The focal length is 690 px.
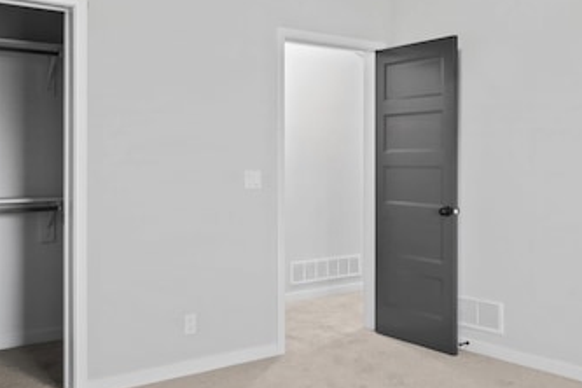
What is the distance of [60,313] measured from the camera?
5303 millimetres

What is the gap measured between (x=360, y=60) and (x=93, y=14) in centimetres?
320

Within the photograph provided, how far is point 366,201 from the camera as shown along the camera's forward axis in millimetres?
5086

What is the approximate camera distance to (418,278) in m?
4.63

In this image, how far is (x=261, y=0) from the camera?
14.4 feet

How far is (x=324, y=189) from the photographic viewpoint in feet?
21.0

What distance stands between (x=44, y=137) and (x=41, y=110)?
0.19m

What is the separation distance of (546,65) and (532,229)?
3.25ft

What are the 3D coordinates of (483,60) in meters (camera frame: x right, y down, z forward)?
(1.24, -0.86, 4.30)

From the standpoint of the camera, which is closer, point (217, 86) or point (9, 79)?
point (217, 86)

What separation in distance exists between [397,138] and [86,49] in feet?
6.87

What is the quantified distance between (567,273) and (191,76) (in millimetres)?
2481

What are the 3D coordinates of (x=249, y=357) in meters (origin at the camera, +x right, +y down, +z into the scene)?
(-0.25, 1.01, 4.42)

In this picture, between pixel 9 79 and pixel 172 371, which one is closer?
pixel 172 371

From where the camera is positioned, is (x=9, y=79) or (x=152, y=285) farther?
(x=9, y=79)

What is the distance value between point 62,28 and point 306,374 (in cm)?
276

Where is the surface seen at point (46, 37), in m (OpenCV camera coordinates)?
(-1.67, -1.09, 4.98)

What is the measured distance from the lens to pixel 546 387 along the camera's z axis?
3.68 metres

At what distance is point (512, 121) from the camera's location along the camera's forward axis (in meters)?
4.12

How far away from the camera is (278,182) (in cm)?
450

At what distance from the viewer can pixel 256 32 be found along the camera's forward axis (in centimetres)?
438
